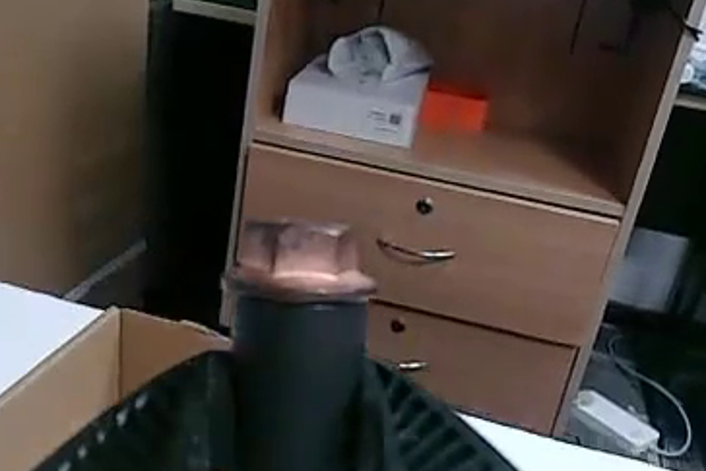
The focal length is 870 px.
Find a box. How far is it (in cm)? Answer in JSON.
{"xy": [377, 113], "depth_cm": 126.7}
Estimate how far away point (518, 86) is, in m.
1.413
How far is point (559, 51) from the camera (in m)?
1.372
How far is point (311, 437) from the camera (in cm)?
12.4
